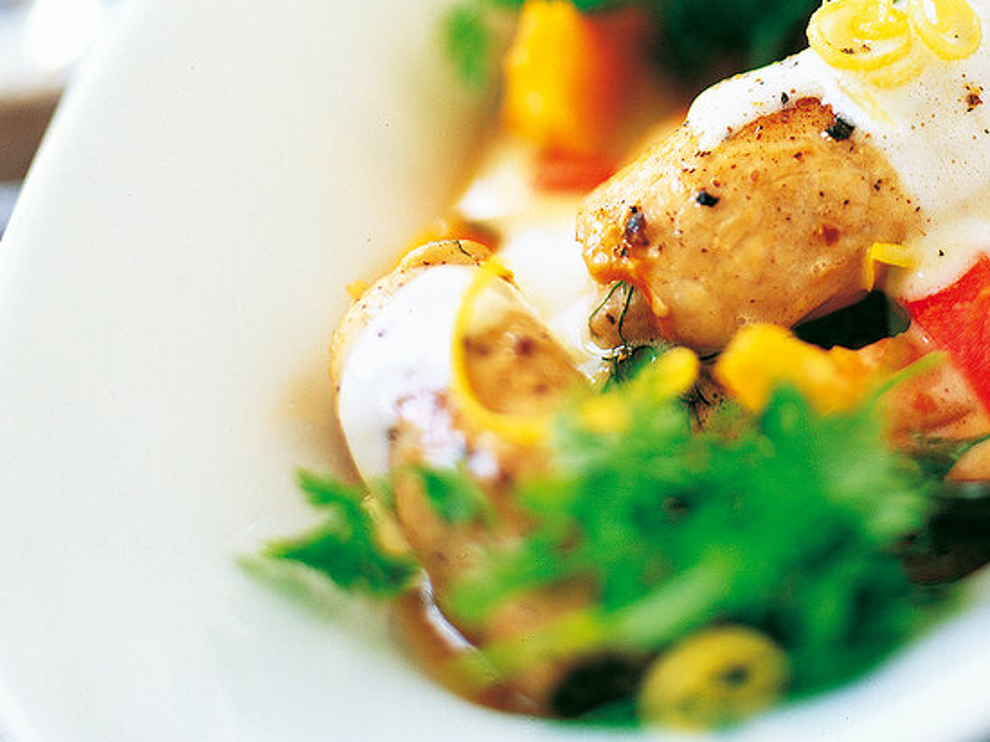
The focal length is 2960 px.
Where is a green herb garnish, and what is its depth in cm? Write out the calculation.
Location: (715, 533)
Edge pixels: (450, 593), (922, 530)
Apparent size = √((922 - 450)² + (593 - 530)²) = 476 px
Physical size ≈ 5.2 cm
Distance = focal length · physical size / apparent size = 2960 · 5.2 / 476 = 32.3 cm
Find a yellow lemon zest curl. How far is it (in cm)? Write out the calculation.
Location: (463, 371)
Edge pixels: (474, 272), (512, 445)
Apparent size = √((512 - 474)² + (445 - 272)²) = 177 px
Physical size ≈ 2.0 cm
Distance = focal length · physical size / apparent size = 2960 · 2.0 / 177 = 33.4 cm
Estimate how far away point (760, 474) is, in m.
0.325
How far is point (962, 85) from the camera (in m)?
0.357
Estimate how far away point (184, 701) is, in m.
0.314
